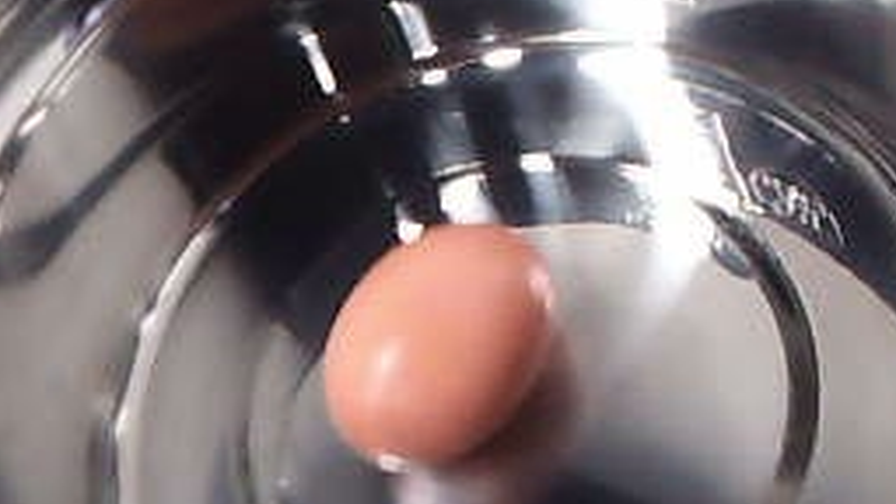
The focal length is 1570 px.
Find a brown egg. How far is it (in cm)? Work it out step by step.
Pixel: (442, 334)
Edge pixels: (346, 437), (534, 249)
Span in pixels = √((534 - 346)² + (437 - 249)²) = 266 px
True span ≈ 5.6 cm
Depth = focal length × true span / span in pixels = 1570 × 5.6 / 266 = 33.1 cm
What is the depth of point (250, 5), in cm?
35.9
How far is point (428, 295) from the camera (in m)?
0.327
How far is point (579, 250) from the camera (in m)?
0.385
